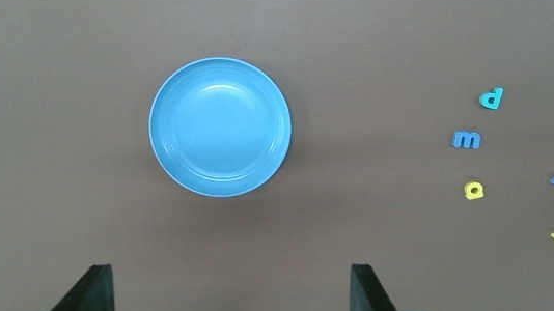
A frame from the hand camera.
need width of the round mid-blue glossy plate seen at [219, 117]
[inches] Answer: 7.8 in
